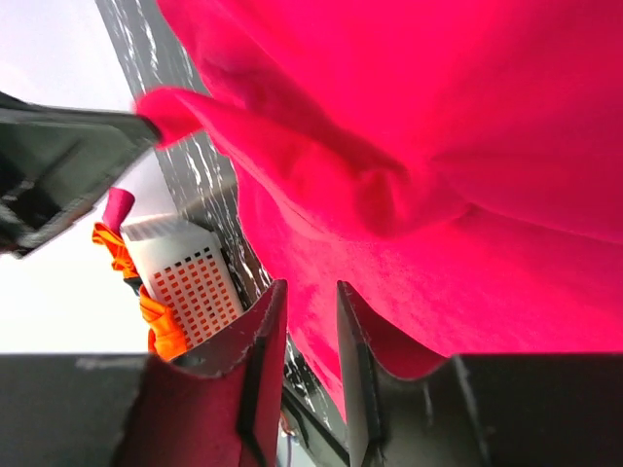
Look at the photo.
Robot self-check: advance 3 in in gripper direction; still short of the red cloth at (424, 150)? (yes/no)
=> No
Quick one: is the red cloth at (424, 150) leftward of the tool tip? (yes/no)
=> No
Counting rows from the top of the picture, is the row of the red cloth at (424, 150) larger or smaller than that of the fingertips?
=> Smaller
